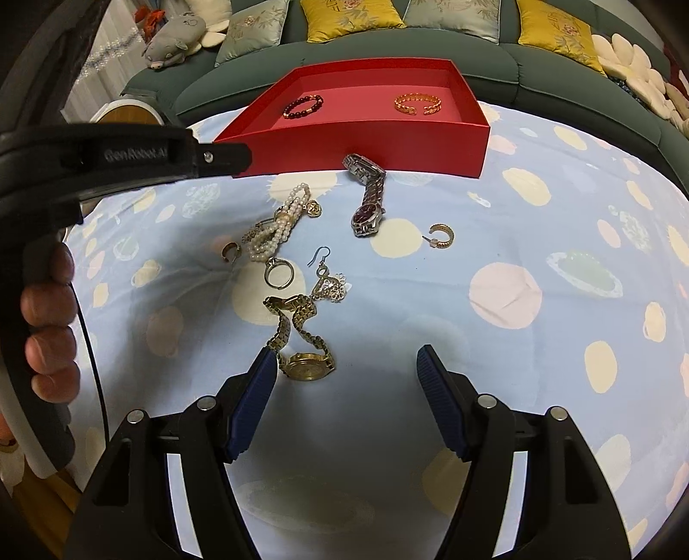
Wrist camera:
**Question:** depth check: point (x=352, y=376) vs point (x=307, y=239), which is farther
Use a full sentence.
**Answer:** Out of point (x=352, y=376) and point (x=307, y=239), the one further from the camera is point (x=307, y=239).

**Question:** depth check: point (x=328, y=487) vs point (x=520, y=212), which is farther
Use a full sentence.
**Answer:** Out of point (x=328, y=487) and point (x=520, y=212), the one further from the camera is point (x=520, y=212).

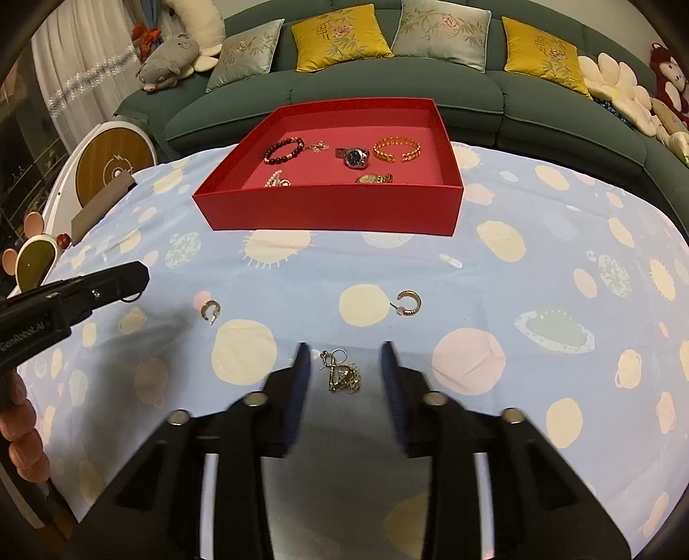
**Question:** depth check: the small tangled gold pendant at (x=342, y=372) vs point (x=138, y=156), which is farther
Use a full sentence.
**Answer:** Out of the small tangled gold pendant at (x=342, y=372) and point (x=138, y=156), the one further from the camera is point (x=138, y=156).

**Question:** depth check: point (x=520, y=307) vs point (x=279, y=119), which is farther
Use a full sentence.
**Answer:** Out of point (x=520, y=307) and point (x=279, y=119), the one further from the camera is point (x=279, y=119).

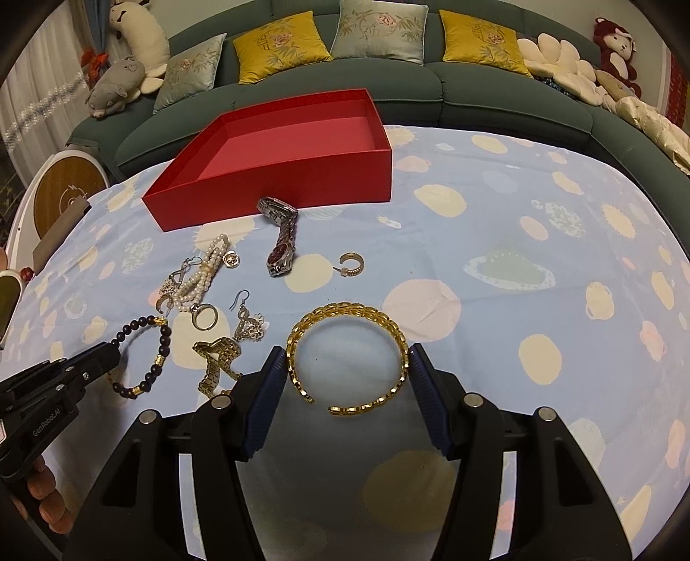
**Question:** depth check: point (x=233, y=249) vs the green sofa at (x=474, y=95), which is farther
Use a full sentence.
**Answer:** Out of point (x=233, y=249) and the green sofa at (x=474, y=95), the one further from the camera is the green sofa at (x=474, y=95).

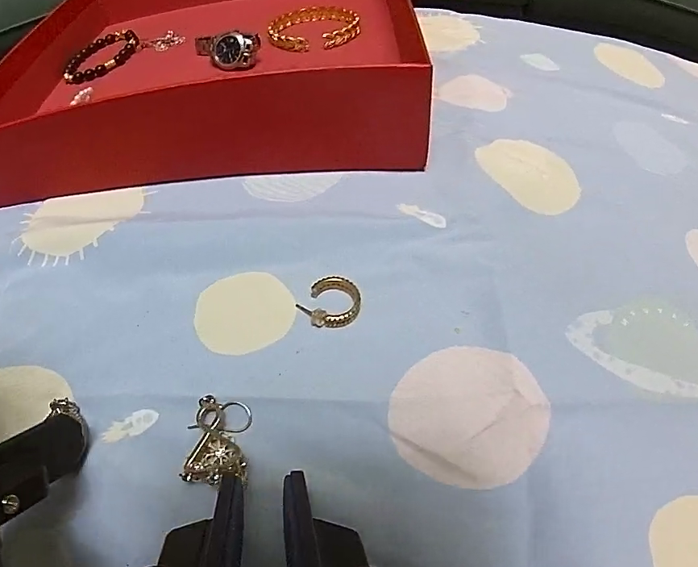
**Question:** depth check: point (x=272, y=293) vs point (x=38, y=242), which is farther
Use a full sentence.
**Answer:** Out of point (x=272, y=293) and point (x=38, y=242), the one further from the camera is point (x=38, y=242).

